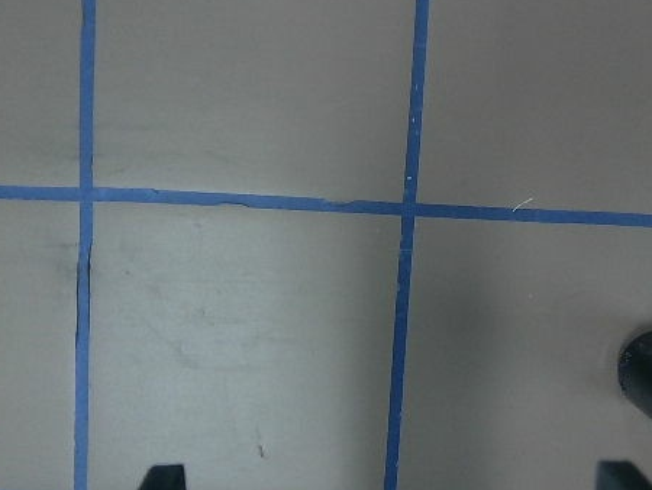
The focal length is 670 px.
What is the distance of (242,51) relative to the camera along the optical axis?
490mm

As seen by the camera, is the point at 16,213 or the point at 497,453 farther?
the point at 497,453

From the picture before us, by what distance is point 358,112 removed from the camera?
49.7 cm

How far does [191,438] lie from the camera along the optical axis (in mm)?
524

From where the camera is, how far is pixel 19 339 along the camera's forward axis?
1.676ft

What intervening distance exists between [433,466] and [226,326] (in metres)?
0.197

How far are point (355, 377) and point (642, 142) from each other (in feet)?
0.932

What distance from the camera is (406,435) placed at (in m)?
0.529

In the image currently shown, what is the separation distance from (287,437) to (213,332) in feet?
0.330

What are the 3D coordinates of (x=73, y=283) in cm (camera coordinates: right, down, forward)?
(-19.0, 2.9, 50.7)

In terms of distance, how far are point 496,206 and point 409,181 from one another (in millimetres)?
69

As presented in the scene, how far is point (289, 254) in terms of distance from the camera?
0.509 meters

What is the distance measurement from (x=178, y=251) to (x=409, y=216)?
17.6 cm

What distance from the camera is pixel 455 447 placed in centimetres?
53.1

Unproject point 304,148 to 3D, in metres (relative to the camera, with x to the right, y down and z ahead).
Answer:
(-0.016, -0.072, 0.500)

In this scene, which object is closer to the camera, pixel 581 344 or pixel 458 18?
pixel 458 18

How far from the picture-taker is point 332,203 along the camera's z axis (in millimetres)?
505

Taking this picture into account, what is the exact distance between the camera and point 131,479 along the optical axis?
527mm

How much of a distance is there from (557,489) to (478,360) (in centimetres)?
12.6

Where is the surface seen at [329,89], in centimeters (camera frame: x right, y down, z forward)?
(0.3, -11.6, 49.5)
